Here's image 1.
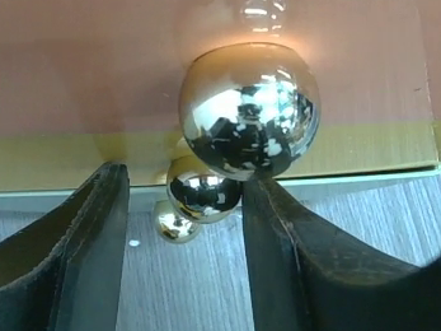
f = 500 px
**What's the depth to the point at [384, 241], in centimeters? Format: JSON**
{"result_cm": 30}

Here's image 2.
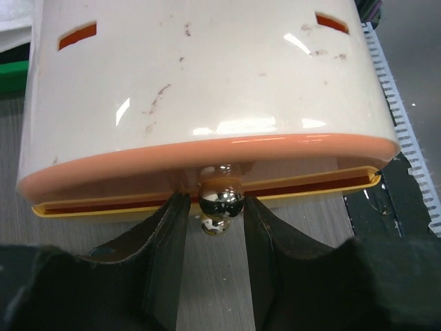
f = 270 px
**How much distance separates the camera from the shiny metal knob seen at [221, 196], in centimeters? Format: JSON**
{"result_cm": 13}

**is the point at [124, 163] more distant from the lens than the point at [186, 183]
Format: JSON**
{"result": false}

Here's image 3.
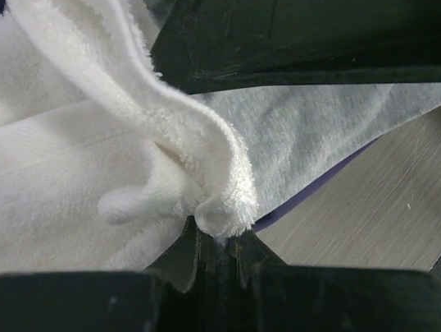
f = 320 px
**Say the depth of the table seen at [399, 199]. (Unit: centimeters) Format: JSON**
{"result_cm": 37}

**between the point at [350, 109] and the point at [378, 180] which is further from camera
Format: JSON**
{"result": "point at [378, 180]"}

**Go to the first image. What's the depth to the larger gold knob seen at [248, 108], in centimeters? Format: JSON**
{"result_cm": 8}

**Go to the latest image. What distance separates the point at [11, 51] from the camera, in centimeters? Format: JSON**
{"result_cm": 15}

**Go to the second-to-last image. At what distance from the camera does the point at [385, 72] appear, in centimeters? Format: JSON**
{"result_cm": 40}

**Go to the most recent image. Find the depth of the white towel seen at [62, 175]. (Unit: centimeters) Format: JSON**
{"result_cm": 15}

